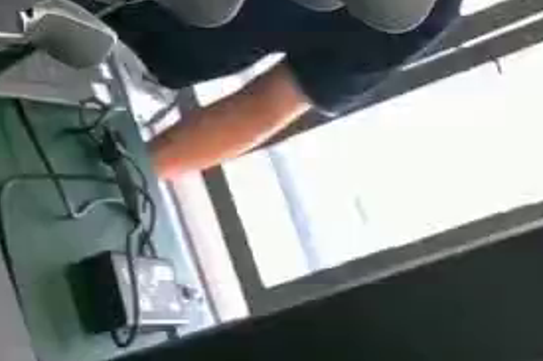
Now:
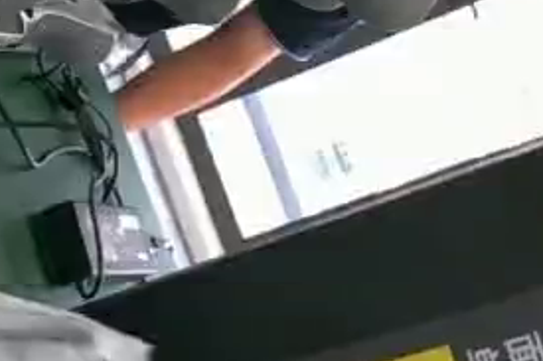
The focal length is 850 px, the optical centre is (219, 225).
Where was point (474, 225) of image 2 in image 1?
[508, 289]
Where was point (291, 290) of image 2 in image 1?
[329, 347]
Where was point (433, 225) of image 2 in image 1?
[467, 288]
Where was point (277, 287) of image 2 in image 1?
[315, 343]
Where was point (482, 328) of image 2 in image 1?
out of view
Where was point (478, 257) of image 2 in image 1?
[511, 320]
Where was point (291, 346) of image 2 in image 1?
out of view
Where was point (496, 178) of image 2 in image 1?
[529, 244]
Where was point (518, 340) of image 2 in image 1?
out of view
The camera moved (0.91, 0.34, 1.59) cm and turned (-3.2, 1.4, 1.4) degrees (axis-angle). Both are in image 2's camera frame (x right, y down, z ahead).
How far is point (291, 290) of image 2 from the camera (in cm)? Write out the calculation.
In image 1: (329, 347)
Lens distortion: small
Corrected for the turn = (329, 347) rotated by (3.2, -1.4, -1.4) degrees = (310, 296)
Parallax in x = 310 − 291 = 19 px
Pixels from centre = 310 − 219 = 91 px
Depth = (focal length × move right − pixels from centre × move ahead) ÷ parallax = (850 × 0.91 − 91 × 1.59) ÷ 19 = (773.5 − 144.69) ÷ 19 = 628.81 ÷ 19 = 33.1 cm
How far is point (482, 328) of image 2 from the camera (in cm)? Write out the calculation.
In image 1: out of view, so can't triangulate
Depth by eye ≈ 31.0 cm
